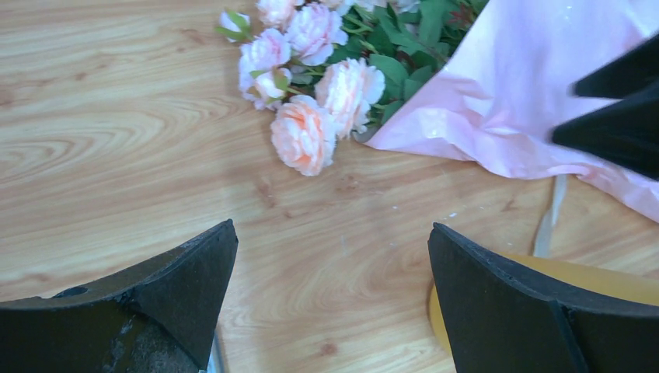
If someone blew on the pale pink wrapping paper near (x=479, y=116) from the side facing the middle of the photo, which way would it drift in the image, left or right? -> right
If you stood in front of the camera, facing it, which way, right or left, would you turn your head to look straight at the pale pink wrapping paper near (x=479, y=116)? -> left
